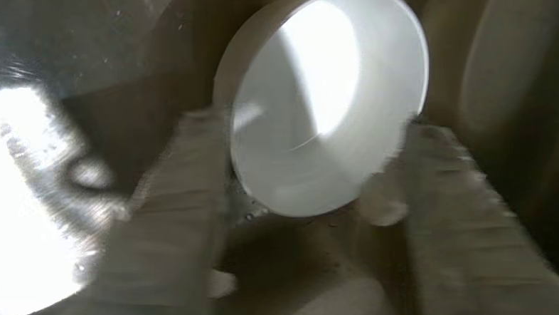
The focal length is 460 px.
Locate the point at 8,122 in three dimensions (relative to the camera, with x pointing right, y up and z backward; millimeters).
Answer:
(-120, 16, -198)

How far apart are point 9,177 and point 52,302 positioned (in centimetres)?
7.3

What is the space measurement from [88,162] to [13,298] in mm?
79

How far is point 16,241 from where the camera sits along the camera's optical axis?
0.22 meters

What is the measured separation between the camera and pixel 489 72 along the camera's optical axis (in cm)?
26.5

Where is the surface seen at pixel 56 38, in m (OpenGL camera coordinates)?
(-0.097, 0.052, -0.195)

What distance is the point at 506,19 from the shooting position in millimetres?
252

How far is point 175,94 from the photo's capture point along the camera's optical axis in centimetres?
23.2

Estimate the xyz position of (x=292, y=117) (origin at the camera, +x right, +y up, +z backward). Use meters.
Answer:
(0.007, 0.023, -0.268)

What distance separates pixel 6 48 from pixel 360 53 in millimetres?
180

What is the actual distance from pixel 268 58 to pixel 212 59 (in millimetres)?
31

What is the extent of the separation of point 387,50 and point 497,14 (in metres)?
0.07

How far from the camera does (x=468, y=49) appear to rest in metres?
0.27

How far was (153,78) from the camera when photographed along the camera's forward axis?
0.22 m

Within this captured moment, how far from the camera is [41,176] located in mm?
214

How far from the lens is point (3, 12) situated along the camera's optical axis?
0.592ft

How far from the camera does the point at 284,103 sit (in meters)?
0.26

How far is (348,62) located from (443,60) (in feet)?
0.21
